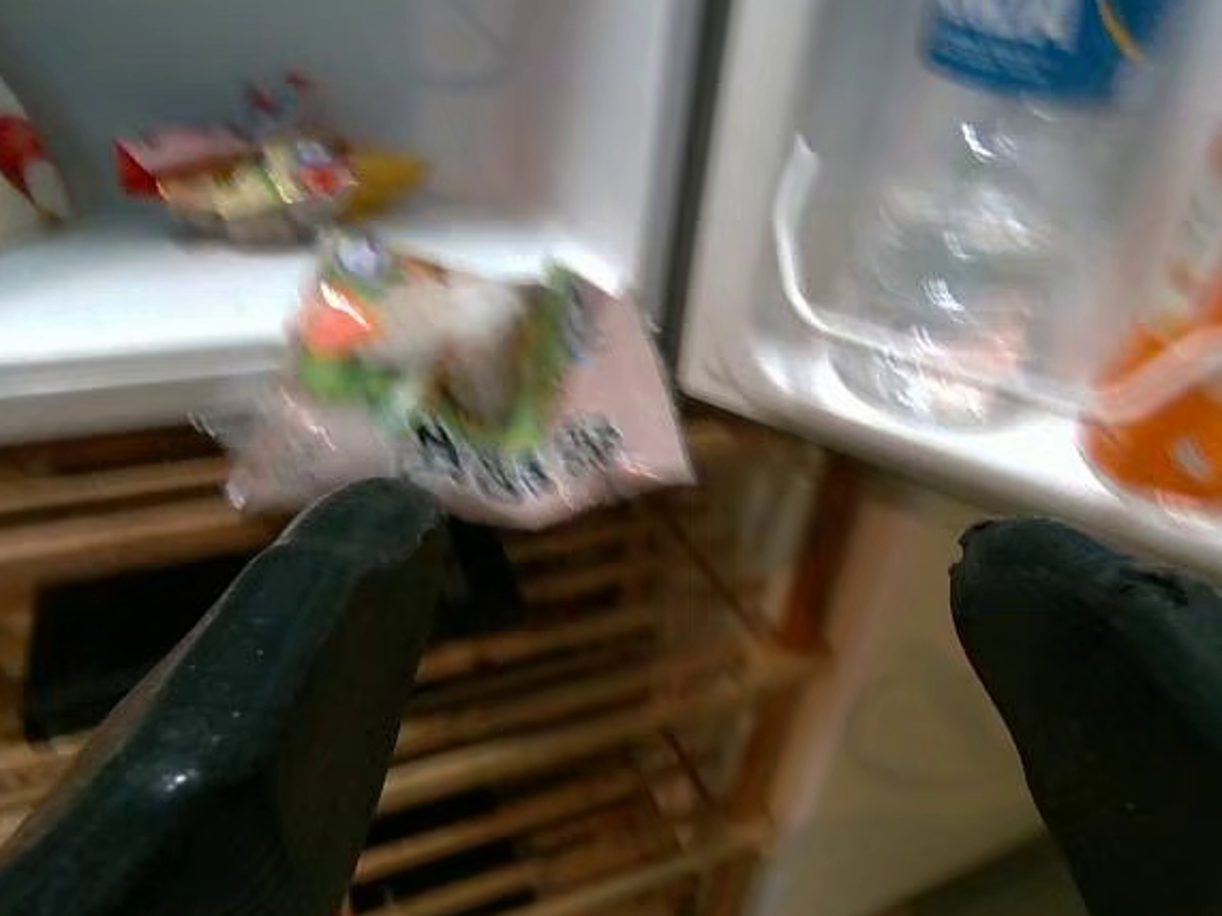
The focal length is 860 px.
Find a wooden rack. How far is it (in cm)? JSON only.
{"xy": [604, 726], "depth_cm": 50.6}
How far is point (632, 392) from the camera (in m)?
0.353
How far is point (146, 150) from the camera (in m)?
0.391
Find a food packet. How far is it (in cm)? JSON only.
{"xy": [514, 397], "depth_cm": 35.2}
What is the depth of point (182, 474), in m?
0.336
